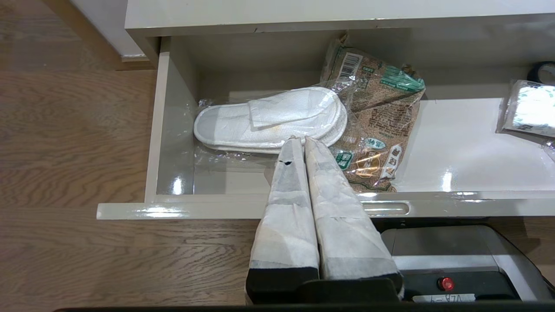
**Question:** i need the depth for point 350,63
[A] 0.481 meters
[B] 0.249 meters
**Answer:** [A]

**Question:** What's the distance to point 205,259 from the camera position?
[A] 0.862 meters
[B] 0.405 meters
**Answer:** [A]

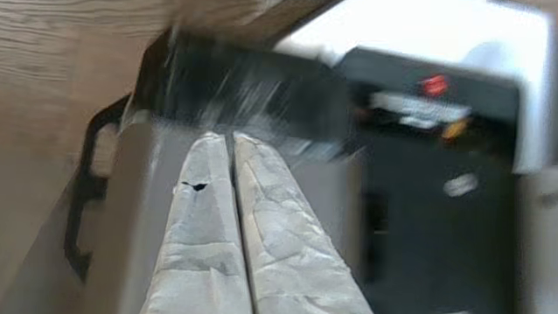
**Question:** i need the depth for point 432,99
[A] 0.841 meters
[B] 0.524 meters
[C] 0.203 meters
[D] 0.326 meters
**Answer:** [A]

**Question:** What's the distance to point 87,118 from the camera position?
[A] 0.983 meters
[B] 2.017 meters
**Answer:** [A]

